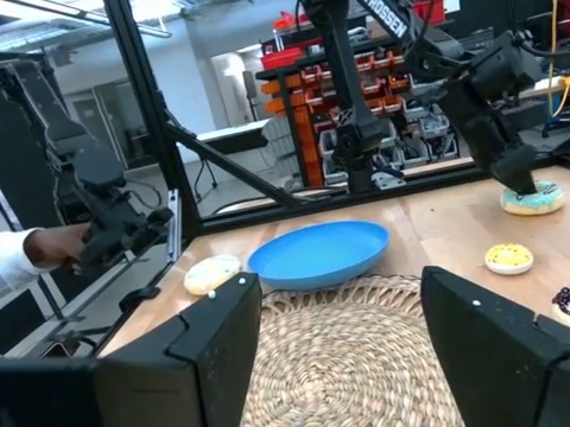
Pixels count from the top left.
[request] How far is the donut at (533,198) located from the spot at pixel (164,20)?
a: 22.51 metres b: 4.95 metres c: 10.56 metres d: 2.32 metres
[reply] b
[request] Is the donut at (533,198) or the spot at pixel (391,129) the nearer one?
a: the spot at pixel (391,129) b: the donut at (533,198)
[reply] b
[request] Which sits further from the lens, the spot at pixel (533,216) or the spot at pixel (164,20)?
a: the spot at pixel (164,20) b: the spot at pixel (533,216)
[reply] a
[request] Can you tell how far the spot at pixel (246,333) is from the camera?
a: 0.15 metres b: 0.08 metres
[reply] b
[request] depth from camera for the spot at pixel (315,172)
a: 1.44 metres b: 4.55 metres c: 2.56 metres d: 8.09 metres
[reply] c
